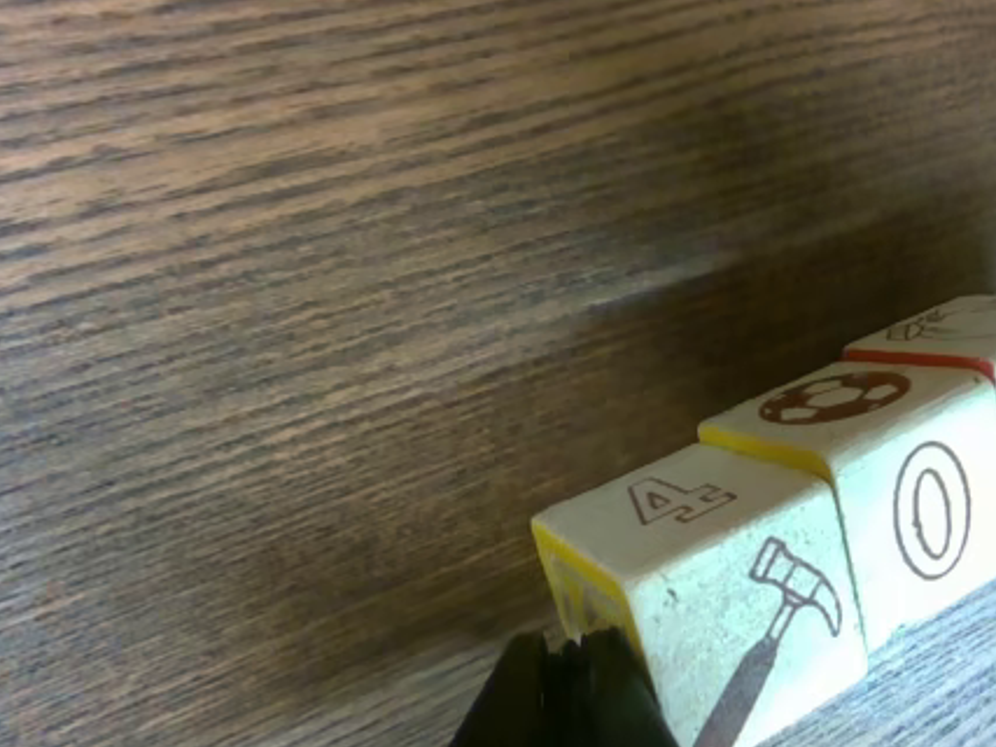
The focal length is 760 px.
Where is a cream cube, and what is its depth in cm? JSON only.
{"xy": [887, 428], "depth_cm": 9.5}
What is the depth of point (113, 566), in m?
0.089
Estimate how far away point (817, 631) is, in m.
0.091
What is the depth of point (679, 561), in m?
0.084
